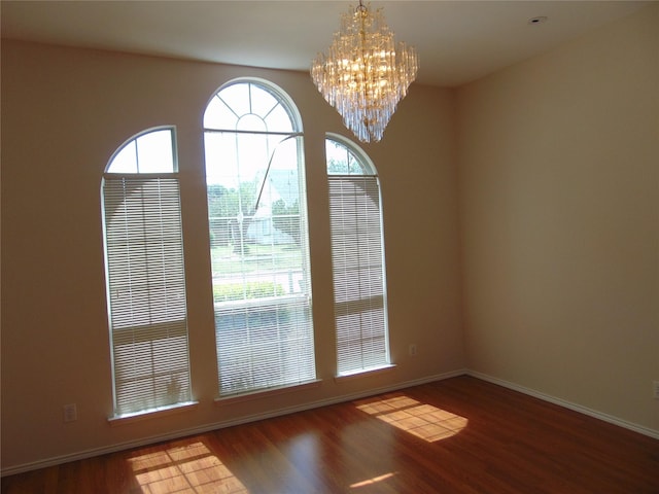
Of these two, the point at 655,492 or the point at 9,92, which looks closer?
the point at 655,492

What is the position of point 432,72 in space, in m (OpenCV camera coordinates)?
(0.93, -1.56, 4.45)

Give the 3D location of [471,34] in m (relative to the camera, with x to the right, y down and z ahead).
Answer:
(1.03, -1.54, 3.59)

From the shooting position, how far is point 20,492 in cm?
307

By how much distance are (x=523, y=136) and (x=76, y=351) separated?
3.93 meters

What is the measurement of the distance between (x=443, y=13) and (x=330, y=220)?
1873 millimetres

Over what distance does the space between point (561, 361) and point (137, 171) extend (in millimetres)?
3684

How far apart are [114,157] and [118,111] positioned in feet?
1.11

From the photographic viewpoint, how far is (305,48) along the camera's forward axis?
12.2 ft

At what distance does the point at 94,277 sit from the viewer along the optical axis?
355 centimetres

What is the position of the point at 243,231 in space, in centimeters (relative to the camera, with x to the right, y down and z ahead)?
(-71, -13, 409)

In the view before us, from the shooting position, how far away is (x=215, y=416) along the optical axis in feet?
12.9

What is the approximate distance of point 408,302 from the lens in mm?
4758

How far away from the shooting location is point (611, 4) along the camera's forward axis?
321cm

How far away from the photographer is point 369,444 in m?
3.51

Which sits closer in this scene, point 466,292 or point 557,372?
point 557,372

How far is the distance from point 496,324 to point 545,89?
7.00 feet

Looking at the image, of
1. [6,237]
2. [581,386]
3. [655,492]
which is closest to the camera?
[655,492]

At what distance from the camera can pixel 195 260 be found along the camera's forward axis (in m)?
3.87

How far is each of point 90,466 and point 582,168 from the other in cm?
416

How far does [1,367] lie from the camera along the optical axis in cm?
330

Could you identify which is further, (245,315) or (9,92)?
(245,315)

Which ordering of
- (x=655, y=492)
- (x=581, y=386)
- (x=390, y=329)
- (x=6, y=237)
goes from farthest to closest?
(x=390, y=329) > (x=581, y=386) > (x=6, y=237) > (x=655, y=492)
